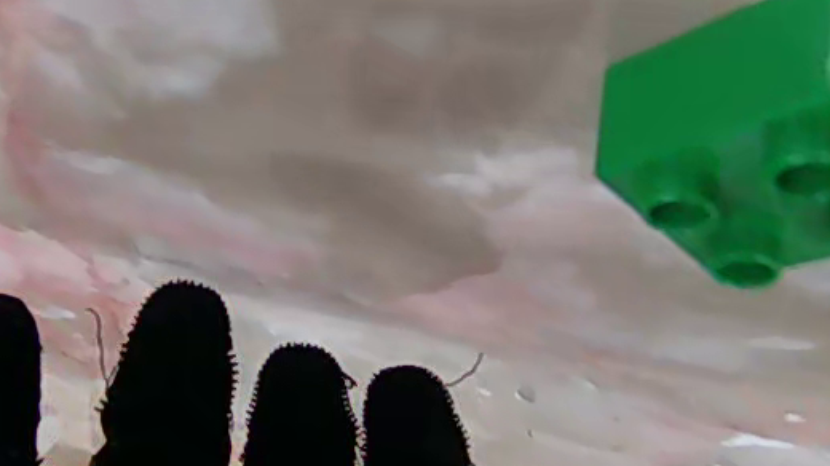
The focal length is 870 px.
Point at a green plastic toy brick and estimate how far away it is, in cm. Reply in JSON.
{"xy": [778, 133], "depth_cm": 10.0}
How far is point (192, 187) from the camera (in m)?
0.192
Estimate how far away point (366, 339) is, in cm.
23.9
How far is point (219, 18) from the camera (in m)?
0.141
